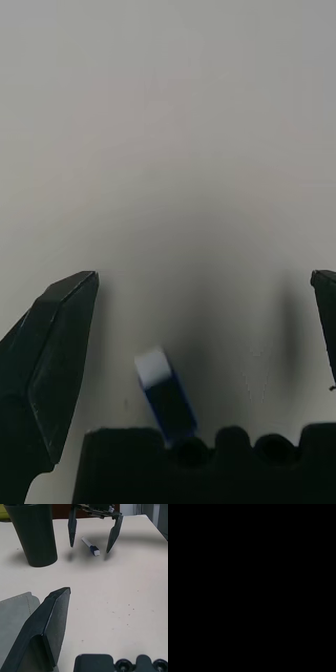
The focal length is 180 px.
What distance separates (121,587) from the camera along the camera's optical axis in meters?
0.293

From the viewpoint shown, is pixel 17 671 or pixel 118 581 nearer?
pixel 17 671

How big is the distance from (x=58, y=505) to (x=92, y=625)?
2017 mm

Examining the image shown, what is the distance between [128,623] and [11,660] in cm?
17.7

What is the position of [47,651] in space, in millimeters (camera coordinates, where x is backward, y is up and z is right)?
(-85, -29, -17)

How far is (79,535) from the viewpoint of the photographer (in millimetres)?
542

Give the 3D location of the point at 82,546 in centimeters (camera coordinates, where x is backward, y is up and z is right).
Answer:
(-46.4, 10.8, -0.4)

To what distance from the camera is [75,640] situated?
21.6 centimetres

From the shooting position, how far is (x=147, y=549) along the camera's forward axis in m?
0.408

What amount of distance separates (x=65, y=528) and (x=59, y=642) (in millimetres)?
574

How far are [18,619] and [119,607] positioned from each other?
5.24 inches

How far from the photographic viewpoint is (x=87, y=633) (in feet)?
0.728

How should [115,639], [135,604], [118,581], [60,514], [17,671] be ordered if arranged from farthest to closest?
1. [60,514]
2. [118,581]
3. [135,604]
4. [115,639]
5. [17,671]

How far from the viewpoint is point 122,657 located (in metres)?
0.187

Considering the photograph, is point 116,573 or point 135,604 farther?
point 116,573

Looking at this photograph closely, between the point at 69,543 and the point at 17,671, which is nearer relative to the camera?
the point at 17,671

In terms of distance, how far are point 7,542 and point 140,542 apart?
0.389 metres

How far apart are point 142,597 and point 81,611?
3.75 inches

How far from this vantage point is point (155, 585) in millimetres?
285

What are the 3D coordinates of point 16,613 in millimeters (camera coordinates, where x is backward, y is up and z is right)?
(-240, -33, -86)

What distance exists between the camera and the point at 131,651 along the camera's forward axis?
19.1cm

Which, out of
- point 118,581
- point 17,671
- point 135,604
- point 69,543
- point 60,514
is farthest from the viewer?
point 60,514

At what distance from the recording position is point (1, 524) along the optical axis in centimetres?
74.7
